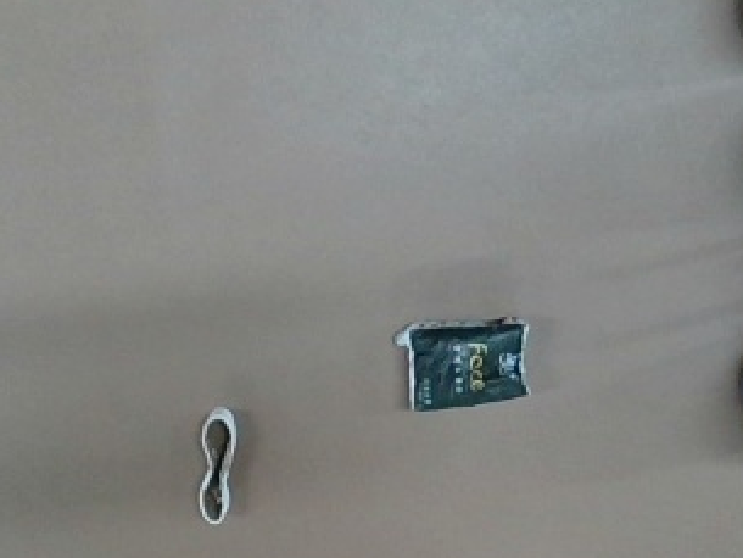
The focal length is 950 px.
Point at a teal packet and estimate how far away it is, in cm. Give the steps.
Location: (464, 366)
Edges: (409, 367), (521, 361)
Span in the image = √((521 - 409)² + (367 - 361)²) = 112 px
Physical span ≈ 6.9 cm
Depth = focal length · physical span / span in the image = 950 · 6.9 / 112 = 58.5 cm
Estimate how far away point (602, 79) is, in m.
0.566
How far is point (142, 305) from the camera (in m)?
0.605
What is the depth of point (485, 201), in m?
0.585
